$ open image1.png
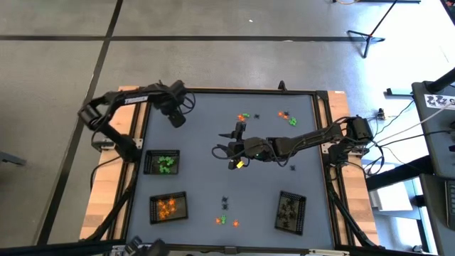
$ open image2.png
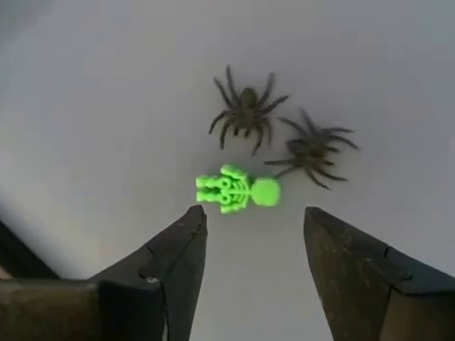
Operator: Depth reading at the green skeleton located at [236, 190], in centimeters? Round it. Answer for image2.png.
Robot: Approximately 13cm.
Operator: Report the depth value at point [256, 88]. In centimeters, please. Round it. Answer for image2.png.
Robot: 12cm.
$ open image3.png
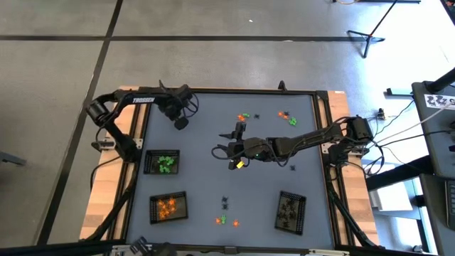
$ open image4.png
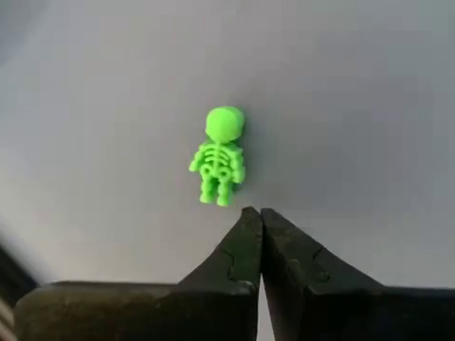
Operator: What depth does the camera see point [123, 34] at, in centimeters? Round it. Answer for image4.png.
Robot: Estimated at 11cm.
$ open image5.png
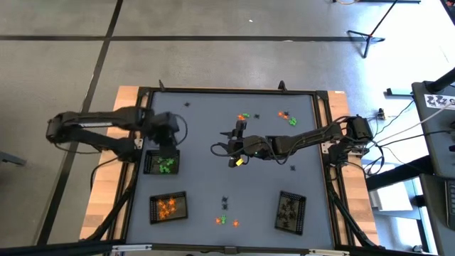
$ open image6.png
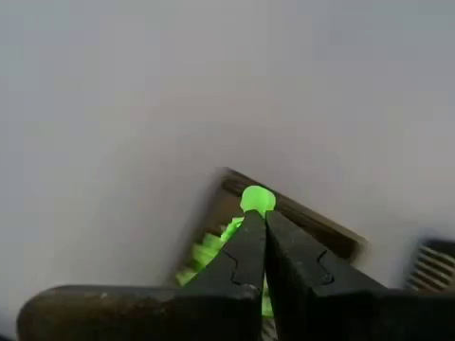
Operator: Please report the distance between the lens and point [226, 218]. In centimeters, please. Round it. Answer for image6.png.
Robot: The depth is 24cm.
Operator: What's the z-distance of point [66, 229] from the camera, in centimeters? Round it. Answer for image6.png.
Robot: It's 22cm away.
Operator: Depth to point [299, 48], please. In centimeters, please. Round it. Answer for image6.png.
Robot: 24cm, roughly.
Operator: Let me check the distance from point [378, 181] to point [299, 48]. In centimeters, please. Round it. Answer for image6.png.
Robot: It comes to 13cm.
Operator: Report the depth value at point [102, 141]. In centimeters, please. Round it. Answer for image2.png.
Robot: It's 14cm away.
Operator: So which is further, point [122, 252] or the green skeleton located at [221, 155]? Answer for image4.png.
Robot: My answer is point [122, 252].
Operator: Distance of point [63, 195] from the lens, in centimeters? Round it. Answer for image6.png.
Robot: Its depth is about 22cm.
